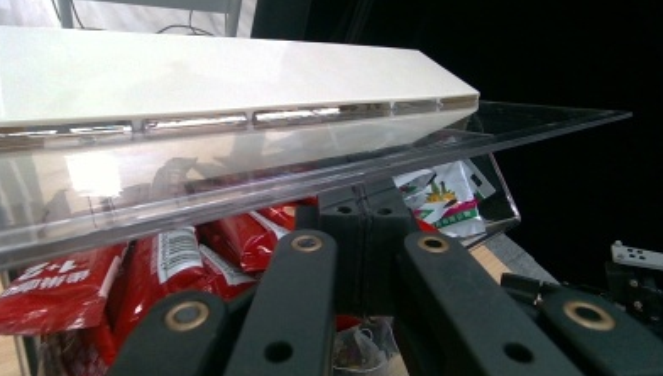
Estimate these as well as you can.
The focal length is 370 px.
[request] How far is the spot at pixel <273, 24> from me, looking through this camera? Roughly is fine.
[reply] approximately 1930 mm
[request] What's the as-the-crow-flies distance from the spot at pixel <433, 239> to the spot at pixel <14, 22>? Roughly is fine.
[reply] approximately 2293 mm
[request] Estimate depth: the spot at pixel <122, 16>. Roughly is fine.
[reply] approximately 2044 mm
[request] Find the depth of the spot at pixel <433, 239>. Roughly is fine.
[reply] approximately 79 mm
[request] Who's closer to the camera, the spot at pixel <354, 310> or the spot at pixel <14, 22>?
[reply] the spot at pixel <354, 310>
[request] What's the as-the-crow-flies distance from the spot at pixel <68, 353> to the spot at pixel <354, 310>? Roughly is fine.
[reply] approximately 71 mm
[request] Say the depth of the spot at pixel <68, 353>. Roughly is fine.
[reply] approximately 87 mm
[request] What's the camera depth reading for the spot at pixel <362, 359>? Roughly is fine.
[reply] approximately 279 mm
